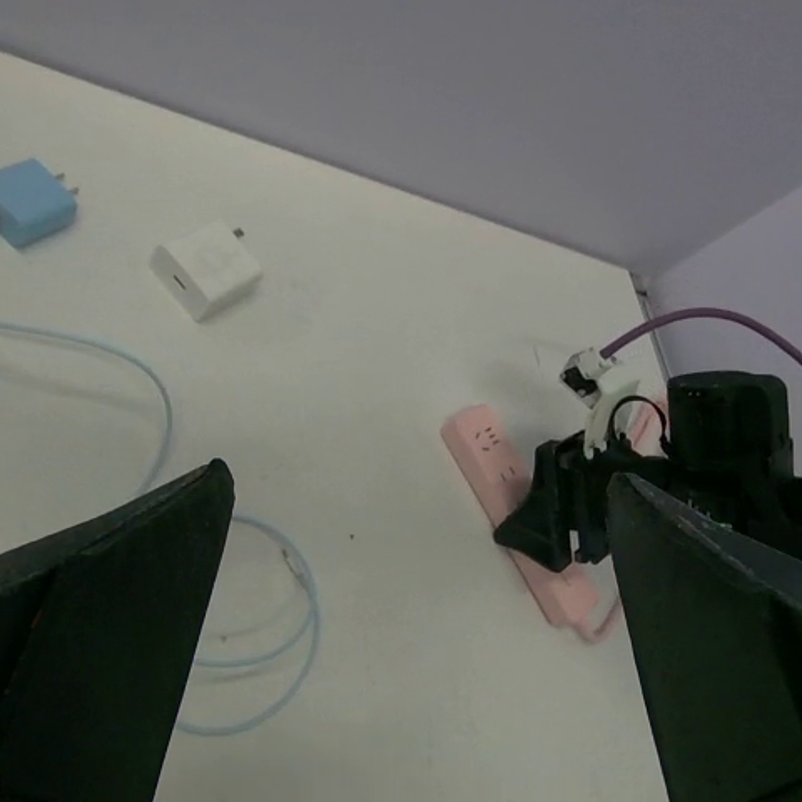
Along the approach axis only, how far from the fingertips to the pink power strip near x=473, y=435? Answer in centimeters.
26.7
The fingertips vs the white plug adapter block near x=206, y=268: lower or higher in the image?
lower
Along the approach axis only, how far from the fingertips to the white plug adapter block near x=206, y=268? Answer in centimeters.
28.3
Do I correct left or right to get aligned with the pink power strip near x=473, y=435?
right
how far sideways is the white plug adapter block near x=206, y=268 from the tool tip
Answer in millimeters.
left: 165
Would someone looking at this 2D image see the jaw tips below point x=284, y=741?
no
